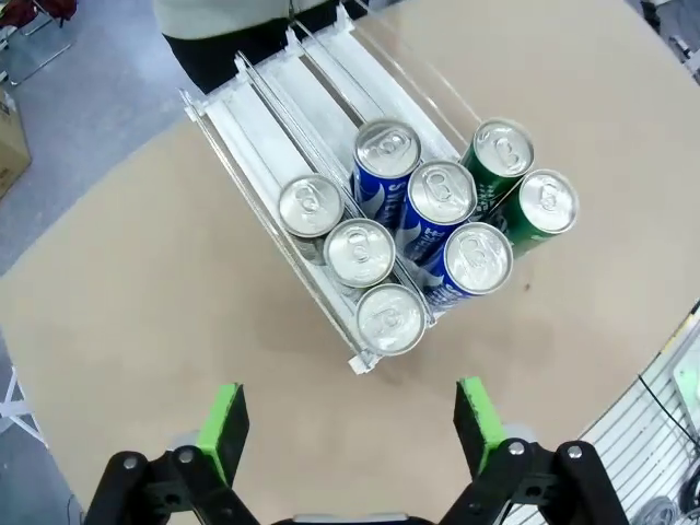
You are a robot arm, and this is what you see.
Compare the depth of point column 440, row 183 and point column 316, row 113; which is closer to the camera?
[1] point column 440, row 183 [2] point column 316, row 113
1

Compare the depth of point column 142, row 138 and point column 432, row 116; which is closer to the camera?
[1] point column 142, row 138 [2] point column 432, row 116
2

Compare the depth of point column 432, row 259 and point column 197, row 102; which is closer to the camera?
[1] point column 197, row 102 [2] point column 432, row 259
2

Is distance camera to point column 599, row 352 smaller than 20cm?
[1] No [2] Yes
1

